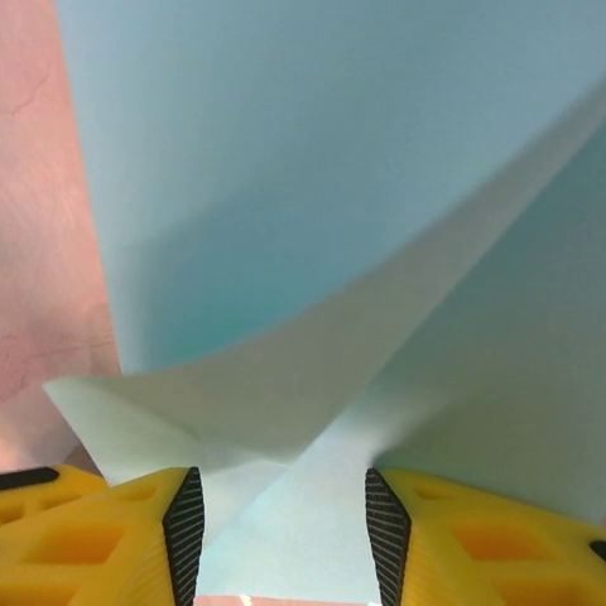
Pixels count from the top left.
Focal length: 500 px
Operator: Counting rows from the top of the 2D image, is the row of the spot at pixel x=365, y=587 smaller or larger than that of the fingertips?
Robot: larger
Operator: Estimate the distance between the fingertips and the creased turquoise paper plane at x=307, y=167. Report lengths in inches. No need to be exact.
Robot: 2
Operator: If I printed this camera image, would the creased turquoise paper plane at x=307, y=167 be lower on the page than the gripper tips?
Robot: no
